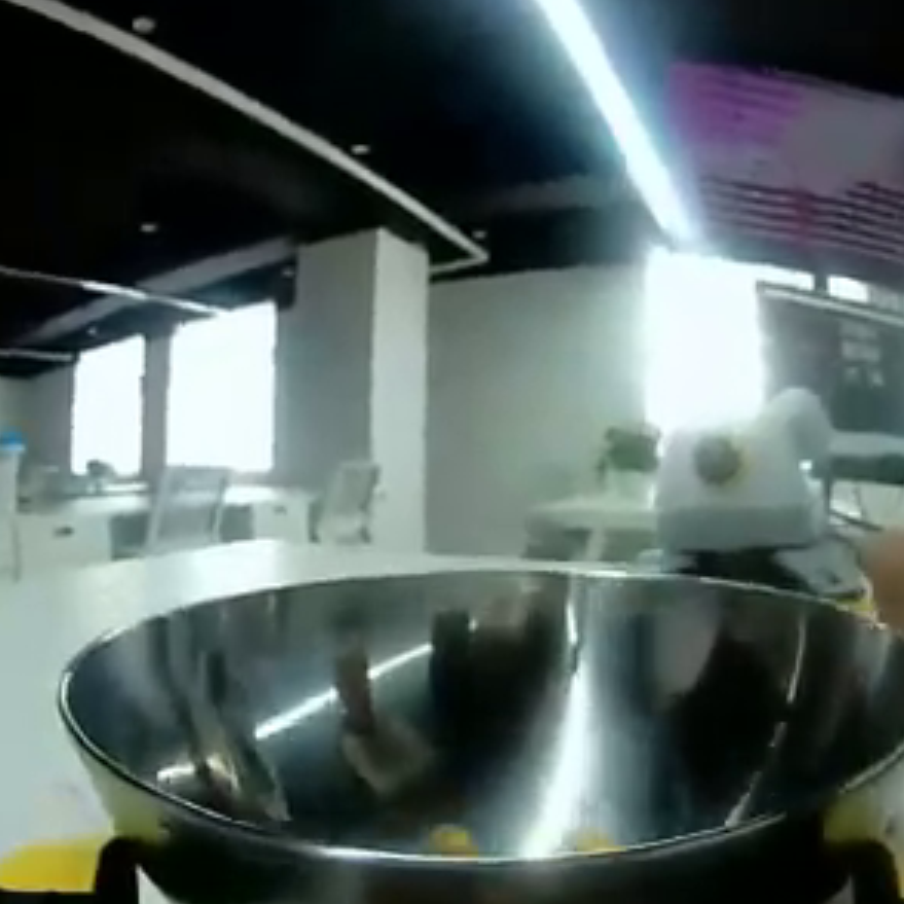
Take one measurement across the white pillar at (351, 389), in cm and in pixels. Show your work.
Actual span: about 106.8 cm
Edge pixels: (275, 388), (423, 390)
Apparent span = sqrt((423 - 275)^2 + (390 - 388)^2) = 148 px
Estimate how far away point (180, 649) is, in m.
0.172
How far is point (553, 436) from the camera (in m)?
4.689
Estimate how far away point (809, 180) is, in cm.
81.1
